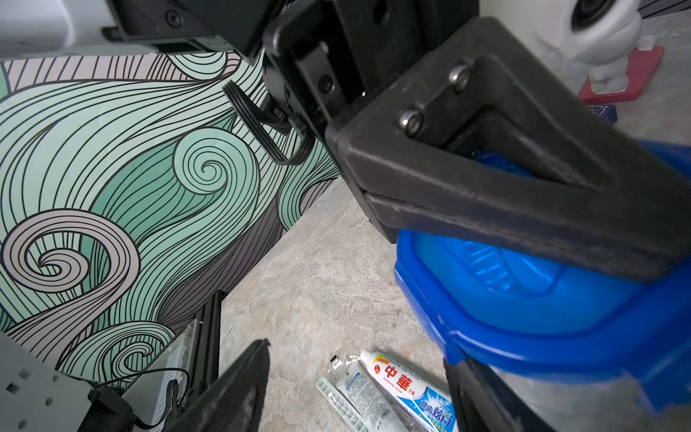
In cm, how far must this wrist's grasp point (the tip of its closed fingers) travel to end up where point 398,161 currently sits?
7.1

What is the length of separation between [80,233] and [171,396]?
0.309 m

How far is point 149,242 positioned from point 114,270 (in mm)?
77

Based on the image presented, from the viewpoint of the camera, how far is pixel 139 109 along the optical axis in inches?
16.32

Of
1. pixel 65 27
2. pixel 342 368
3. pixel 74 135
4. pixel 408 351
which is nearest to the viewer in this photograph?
pixel 65 27

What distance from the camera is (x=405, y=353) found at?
0.731 ft

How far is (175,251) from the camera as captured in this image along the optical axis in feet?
1.646

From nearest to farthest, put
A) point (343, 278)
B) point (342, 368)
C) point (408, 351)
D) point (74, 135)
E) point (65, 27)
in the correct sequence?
point (65, 27) < point (408, 351) < point (342, 368) < point (343, 278) < point (74, 135)

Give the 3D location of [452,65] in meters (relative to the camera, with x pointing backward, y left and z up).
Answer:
(-0.078, -0.032, 0.044)

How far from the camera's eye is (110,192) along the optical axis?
1.404 ft

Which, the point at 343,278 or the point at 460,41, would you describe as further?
the point at 343,278

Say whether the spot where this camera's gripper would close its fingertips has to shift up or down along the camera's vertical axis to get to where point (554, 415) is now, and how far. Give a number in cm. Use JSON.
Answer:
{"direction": "down", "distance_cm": 6.5}

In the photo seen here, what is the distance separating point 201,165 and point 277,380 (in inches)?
15.48

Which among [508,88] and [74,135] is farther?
[74,135]

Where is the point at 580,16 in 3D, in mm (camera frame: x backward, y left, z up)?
(-113, -106, 86)

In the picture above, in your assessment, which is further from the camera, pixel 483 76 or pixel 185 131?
pixel 185 131

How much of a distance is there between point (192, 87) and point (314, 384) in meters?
0.491

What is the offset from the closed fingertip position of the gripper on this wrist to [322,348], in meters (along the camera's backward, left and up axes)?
(-0.187, 0.034, -0.095)

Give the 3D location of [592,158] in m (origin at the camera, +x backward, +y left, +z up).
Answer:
(-0.062, -0.061, 0.013)

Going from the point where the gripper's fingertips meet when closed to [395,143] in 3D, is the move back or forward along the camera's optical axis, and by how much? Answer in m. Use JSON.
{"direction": "back", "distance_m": 0.022}

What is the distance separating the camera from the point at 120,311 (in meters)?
0.492

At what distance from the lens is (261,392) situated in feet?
0.299

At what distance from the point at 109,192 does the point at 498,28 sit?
0.590 m

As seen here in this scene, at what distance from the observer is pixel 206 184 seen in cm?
49.2

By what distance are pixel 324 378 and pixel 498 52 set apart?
10.91 inches

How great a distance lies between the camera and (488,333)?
0.253ft

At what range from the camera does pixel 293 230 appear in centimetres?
52.1
